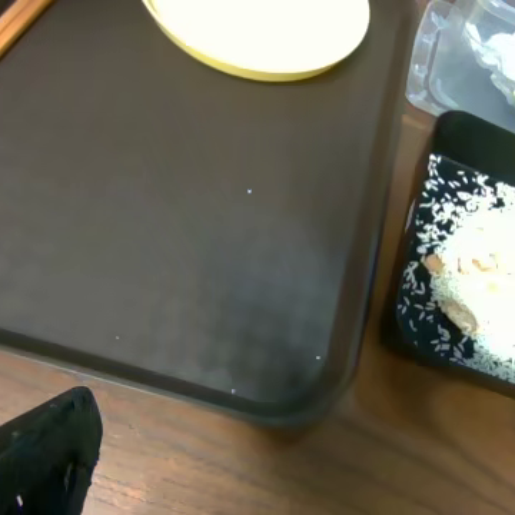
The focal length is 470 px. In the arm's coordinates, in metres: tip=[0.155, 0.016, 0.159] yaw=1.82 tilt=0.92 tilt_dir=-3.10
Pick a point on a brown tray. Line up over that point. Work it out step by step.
Brown tray: at (152, 258)
Going straight down, the gripper lands at: (234, 461)
Error right in the image: about -0.058 m
Error up in the image: about 0.108 m
Image right, in the arm's axes = (cos(yaw), sin(yaw)) = (cos(1.82), sin(1.82)) = (-0.247, 0.969)
Image up, in the arm's axes = (-sin(yaw), cos(yaw)) = (-0.969, -0.247)
Move = error right * image right + error up * image up = -0.058 * (-0.247, 0.969) + 0.108 * (-0.969, -0.247) = (-0.090, -0.083) m
Target = tip + move = (0.155, 0.016) + (-0.090, -0.083) = (0.065, -0.067) m
Length of the move = sqrt((-0.090)^2 + (-0.083)^2) = 0.122 m
Lined up before moving (within 0.02 m)? 0.122 >= 0.02, so no
